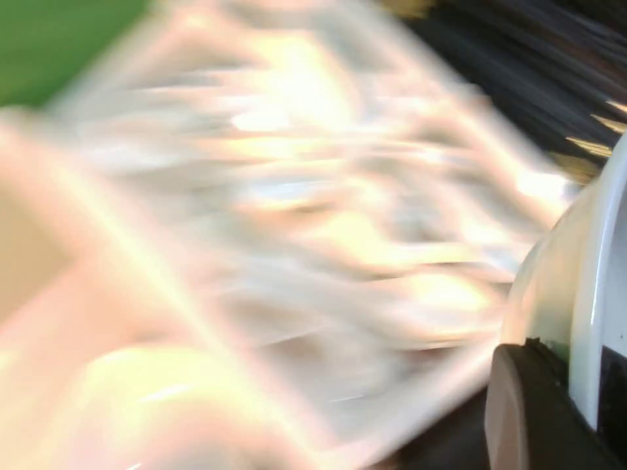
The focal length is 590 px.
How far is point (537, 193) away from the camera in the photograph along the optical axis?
1.233ft

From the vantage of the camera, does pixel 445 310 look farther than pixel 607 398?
Yes

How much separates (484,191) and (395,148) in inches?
2.51

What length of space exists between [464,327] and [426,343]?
0.03 meters

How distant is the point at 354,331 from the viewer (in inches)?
14.87

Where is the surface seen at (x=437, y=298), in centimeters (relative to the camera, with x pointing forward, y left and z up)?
(37.0, -7.9, -4.0)

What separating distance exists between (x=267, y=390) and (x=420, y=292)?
0.382 ft

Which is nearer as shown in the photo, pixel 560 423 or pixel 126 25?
pixel 560 423

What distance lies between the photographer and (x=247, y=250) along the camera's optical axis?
1.298 feet

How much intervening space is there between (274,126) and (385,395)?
19.7 cm

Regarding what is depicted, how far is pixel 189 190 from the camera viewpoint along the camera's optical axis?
0.42 m

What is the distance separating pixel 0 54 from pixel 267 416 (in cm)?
29.5

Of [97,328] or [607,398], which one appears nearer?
[607,398]

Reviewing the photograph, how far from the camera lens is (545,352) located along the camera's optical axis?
0.11 m

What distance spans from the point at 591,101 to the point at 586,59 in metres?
0.04

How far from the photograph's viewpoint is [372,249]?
1.248 feet

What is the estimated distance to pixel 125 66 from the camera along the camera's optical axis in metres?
0.46

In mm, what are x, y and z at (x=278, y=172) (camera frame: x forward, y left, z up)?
(406, 24, 43)

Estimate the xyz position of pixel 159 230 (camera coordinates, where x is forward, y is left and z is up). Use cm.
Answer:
(41.2, 10.7, 0.3)

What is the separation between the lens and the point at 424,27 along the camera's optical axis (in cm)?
50.4

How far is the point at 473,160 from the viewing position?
0.38 m
